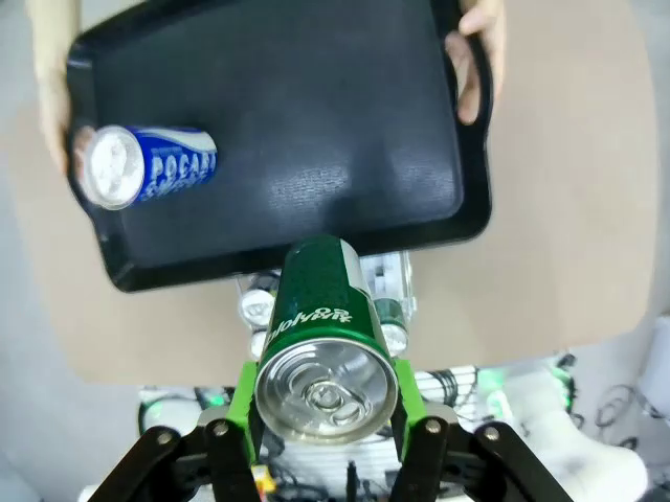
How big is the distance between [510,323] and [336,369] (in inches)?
21.38

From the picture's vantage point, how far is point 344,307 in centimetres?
13.4

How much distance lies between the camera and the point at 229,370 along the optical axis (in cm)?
63.7

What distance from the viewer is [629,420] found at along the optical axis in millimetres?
1679

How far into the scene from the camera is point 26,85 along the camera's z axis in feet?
1.71

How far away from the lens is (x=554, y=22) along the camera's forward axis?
415 millimetres

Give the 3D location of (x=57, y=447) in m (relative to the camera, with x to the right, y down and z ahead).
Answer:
(-2.136, 1.433, 2.109)

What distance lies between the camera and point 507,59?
443mm

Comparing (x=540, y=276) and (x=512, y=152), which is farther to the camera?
(x=540, y=276)

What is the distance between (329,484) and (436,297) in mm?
681

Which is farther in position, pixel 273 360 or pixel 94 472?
pixel 94 472

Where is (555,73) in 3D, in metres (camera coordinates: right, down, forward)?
(0.319, -0.271, 0.441)

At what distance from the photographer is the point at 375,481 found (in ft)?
2.93

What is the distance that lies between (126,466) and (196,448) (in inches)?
0.85

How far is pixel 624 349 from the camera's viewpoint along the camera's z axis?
1.53 m

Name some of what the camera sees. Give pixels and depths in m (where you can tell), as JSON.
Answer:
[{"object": "blue can", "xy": [148, 168]}, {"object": "green can", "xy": [319, 346], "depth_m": 0.113}, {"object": "tray", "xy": [315, 137]}]

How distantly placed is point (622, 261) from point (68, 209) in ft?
3.19

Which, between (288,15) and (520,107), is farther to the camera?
(520,107)
